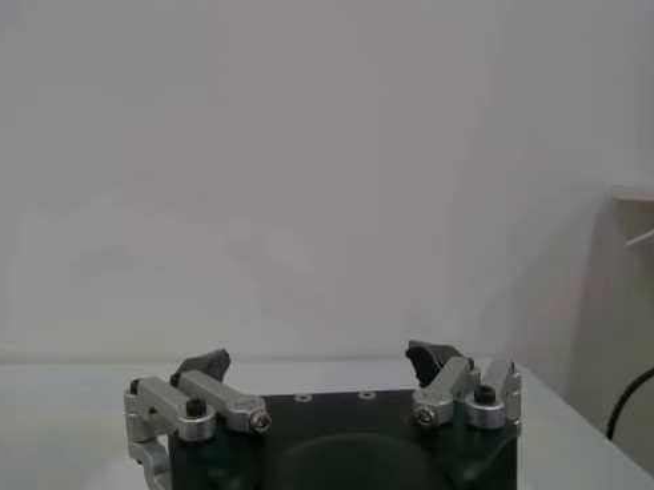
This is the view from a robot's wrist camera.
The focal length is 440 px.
Is the separation between the spot at pixel x=12, y=360 and the camera under 90 centimeters?
[A] No
[B] Yes
Answer: B
What is the Euclidean distance between the spot at pixel x=20, y=310 and the spot at pixel x=163, y=252?
[A] 33 centimeters
[B] 51 centimeters
[C] 13 centimeters
[D] 21 centimeters
Answer: D
Which one is deeper in the image, the spot at pixel x=188, y=284 or the spot at pixel x=245, y=456?
[A] the spot at pixel x=245, y=456
[B] the spot at pixel x=188, y=284
Answer: B
